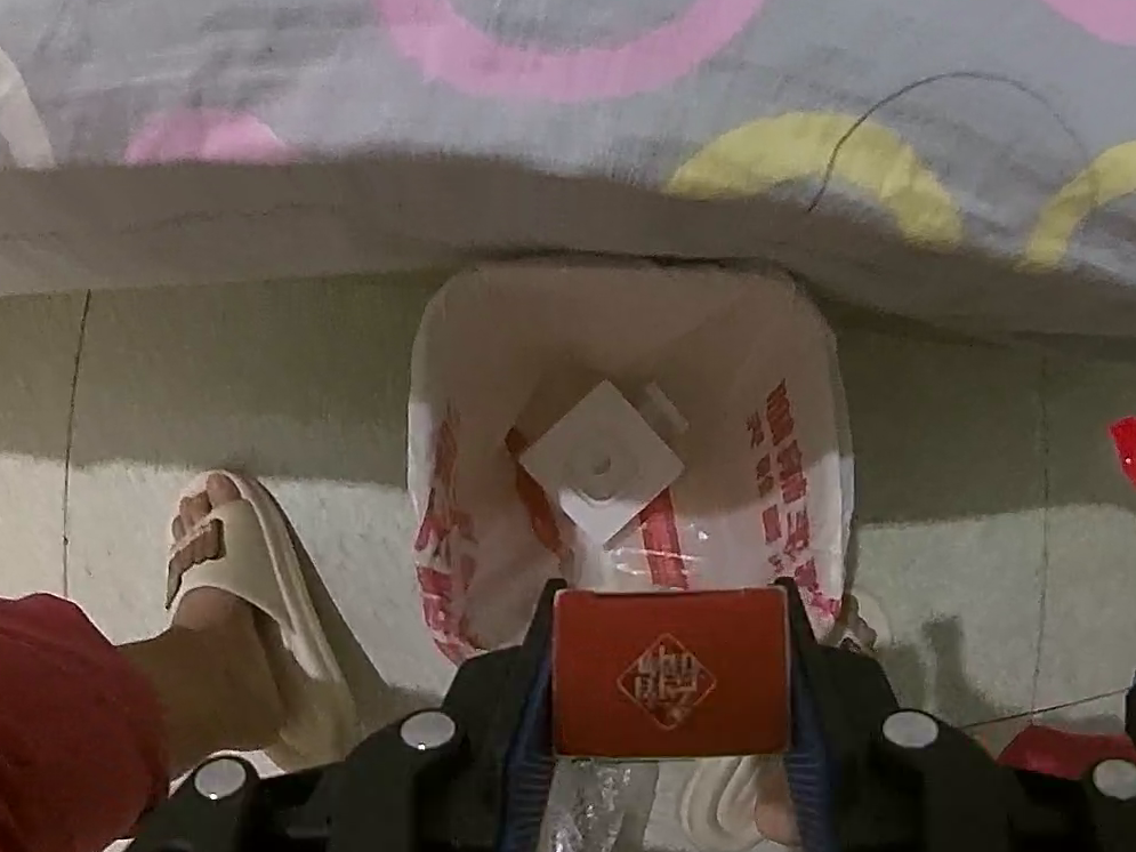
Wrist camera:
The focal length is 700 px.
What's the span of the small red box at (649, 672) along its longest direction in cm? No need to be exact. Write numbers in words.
Three centimetres.

